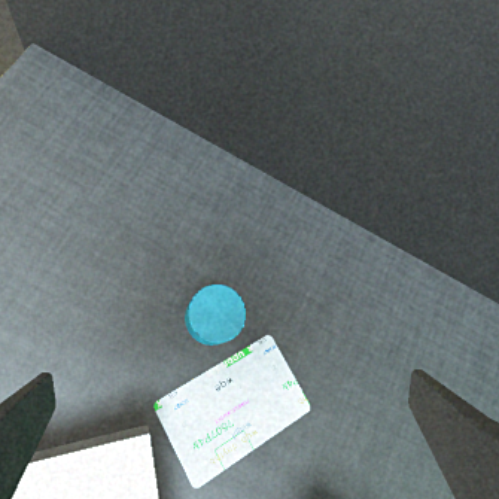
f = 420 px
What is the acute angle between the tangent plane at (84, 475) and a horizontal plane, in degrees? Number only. 0
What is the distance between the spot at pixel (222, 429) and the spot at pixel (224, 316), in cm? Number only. 7
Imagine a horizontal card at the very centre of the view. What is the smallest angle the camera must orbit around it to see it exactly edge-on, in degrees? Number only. 69
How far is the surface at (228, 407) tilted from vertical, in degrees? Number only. 90
